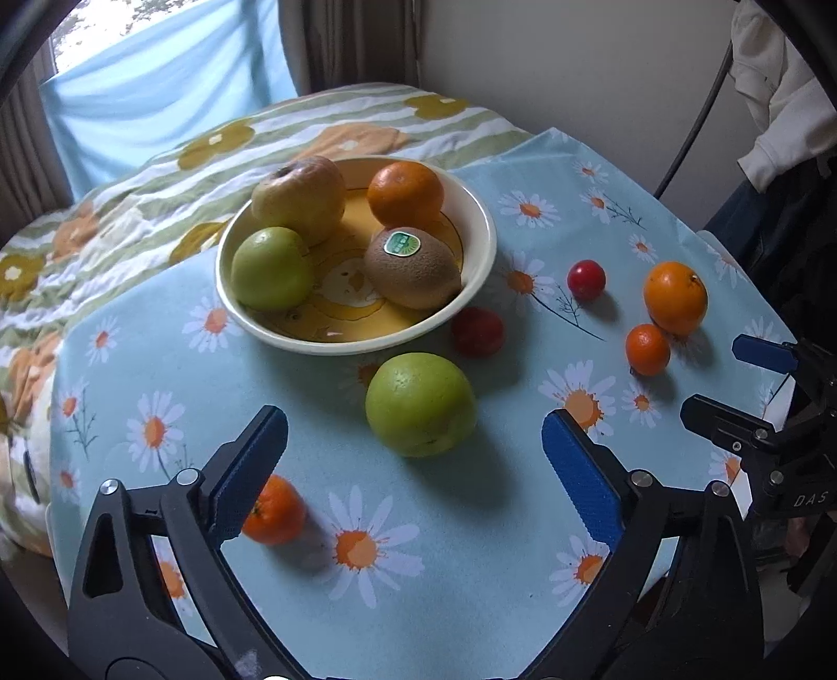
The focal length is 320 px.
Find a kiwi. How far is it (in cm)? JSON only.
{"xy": [414, 275], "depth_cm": 18.3}
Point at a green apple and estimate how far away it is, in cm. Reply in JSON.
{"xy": [420, 404], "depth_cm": 13.2}
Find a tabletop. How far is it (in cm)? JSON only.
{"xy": [461, 523], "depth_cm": 14.2}
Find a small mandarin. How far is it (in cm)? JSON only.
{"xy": [275, 510], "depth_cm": 11.9}
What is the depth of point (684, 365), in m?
0.19
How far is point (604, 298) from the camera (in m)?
0.23
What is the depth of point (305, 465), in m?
0.16
